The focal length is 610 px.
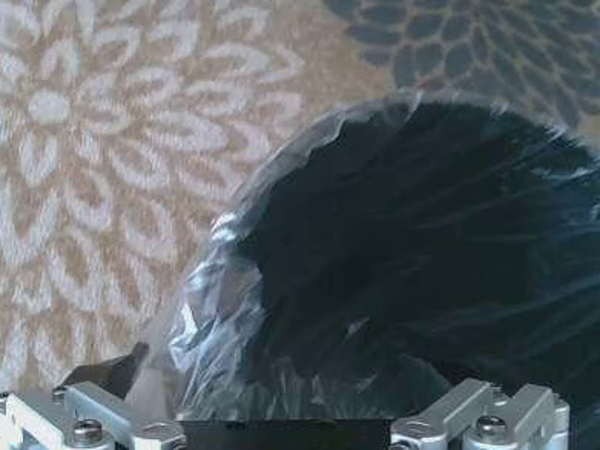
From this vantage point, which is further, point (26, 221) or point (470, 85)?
point (470, 85)

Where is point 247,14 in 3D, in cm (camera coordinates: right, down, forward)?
(-5.0, -19.7, 56.7)

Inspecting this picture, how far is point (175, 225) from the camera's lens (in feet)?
1.496

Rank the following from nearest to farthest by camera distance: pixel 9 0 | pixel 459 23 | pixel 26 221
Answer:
pixel 26 221 < pixel 9 0 < pixel 459 23

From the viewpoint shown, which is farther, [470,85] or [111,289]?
[470,85]

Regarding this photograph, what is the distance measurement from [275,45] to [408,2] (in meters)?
0.176

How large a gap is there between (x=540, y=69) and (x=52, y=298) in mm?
555

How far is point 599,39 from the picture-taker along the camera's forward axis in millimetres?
739

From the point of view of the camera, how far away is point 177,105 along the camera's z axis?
1.638ft

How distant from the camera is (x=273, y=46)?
562 mm

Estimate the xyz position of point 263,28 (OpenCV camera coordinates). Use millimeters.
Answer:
(-35, -184, 567)

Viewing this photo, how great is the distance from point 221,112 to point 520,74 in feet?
1.119

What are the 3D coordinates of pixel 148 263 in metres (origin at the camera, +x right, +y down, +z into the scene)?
(-0.112, 0.028, 0.436)

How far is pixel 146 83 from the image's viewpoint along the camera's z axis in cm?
49.7

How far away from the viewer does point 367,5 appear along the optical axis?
2.059 ft

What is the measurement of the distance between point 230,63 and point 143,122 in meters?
0.105

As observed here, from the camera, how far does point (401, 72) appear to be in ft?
1.987

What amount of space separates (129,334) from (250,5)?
0.335m

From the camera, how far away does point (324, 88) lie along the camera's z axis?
1.848ft

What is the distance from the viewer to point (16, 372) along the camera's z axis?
1.227 feet

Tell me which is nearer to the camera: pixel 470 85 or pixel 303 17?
pixel 303 17

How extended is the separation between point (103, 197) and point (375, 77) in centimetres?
28.9

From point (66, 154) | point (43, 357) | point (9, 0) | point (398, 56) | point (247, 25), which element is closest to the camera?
point (43, 357)
